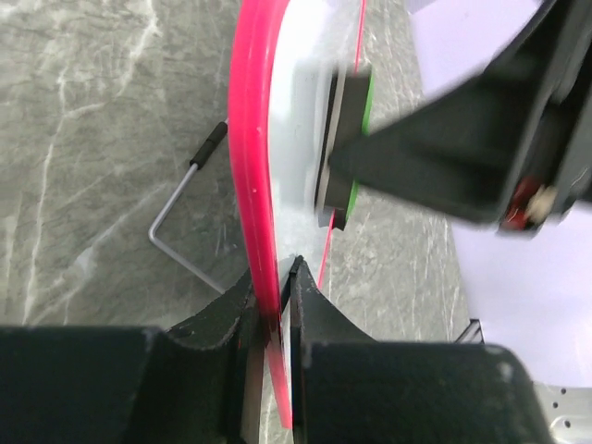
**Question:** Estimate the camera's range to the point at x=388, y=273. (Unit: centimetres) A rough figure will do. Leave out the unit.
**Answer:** 52

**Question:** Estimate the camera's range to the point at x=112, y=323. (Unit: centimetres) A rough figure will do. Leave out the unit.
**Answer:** 23

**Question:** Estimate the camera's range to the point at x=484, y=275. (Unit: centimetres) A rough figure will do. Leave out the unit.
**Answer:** 78

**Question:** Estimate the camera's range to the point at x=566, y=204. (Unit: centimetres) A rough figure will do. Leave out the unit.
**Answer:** 14

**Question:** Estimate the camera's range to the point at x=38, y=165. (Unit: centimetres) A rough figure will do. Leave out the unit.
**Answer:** 21

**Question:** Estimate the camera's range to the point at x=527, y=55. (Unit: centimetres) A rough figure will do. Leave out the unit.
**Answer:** 15

